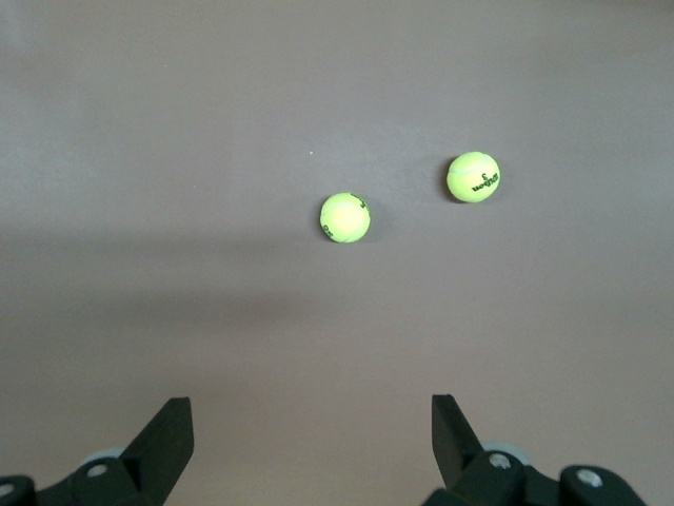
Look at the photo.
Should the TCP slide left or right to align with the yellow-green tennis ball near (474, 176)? Right.
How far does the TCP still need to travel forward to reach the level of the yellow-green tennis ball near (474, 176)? 388 millimeters.
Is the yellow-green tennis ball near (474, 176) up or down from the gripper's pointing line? Up.
